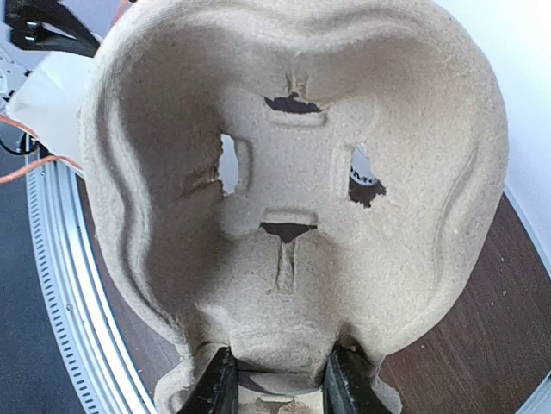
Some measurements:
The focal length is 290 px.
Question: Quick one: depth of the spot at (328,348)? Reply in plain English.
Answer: Roughly 8.2cm from the viewpoint.

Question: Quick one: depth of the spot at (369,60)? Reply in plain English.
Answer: Roughly 6.1cm from the viewpoint.

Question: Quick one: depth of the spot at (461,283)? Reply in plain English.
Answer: Roughly 7.0cm from the viewpoint.

